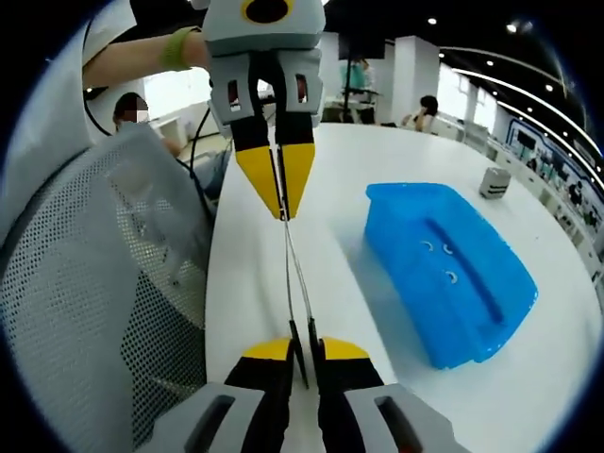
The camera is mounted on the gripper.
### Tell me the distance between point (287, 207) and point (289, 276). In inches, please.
2.6 inches

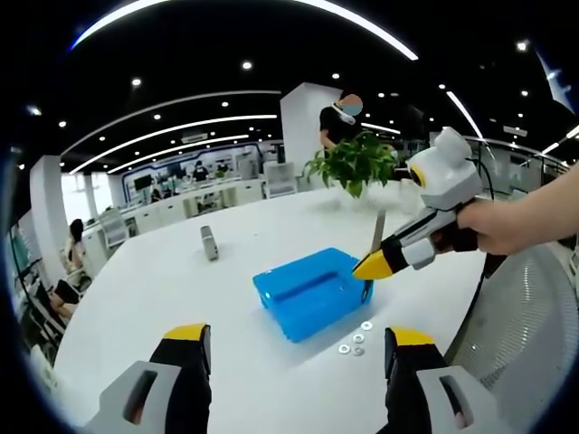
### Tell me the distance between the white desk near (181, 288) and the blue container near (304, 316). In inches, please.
11.9 inches

